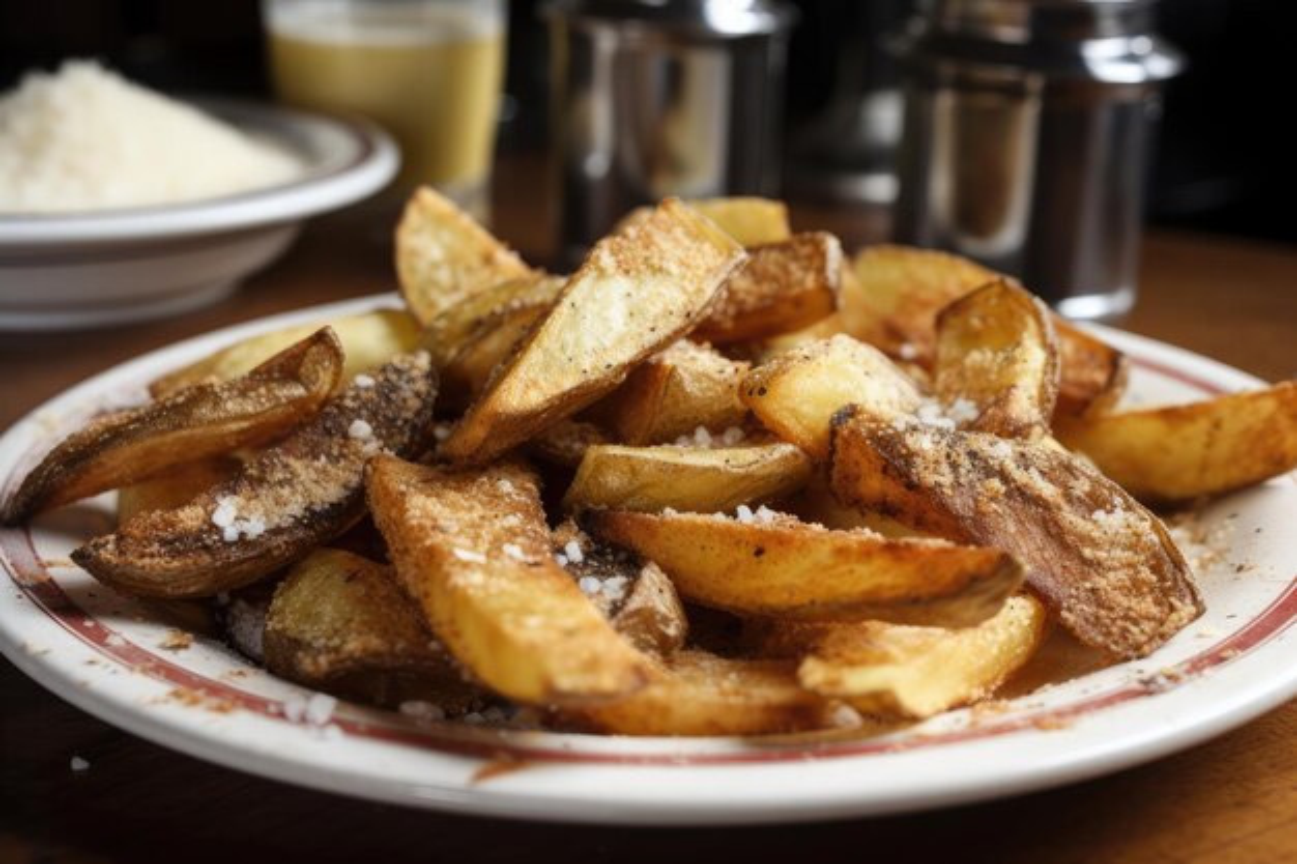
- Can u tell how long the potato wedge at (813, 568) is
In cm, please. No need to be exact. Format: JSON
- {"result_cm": 8}
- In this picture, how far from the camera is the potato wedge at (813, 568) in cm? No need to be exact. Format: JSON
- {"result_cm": 50}
